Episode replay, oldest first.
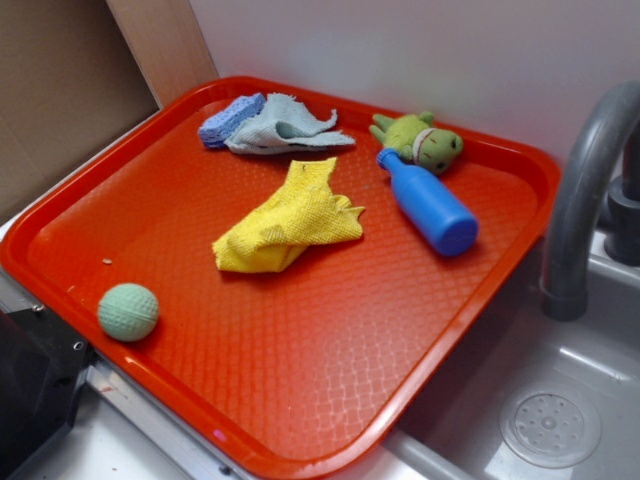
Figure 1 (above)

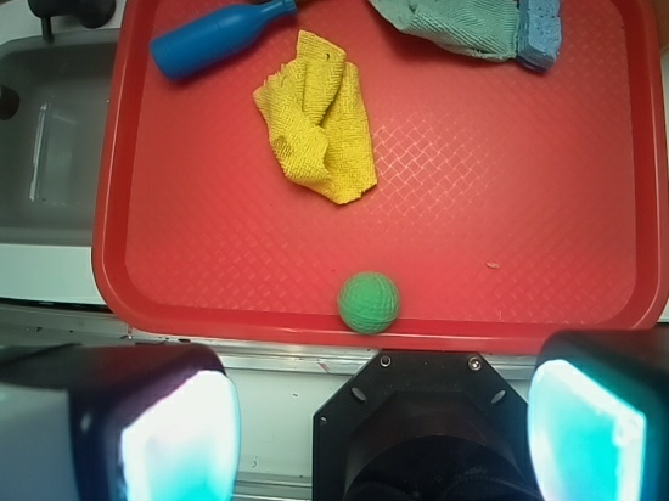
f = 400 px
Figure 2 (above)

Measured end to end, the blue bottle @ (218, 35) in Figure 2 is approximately 11.3 cm.
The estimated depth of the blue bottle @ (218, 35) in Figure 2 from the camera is 28.9 cm.
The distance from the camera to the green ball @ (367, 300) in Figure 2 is 25.7 cm.
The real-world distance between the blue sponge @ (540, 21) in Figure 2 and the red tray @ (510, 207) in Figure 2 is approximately 13.7 cm.
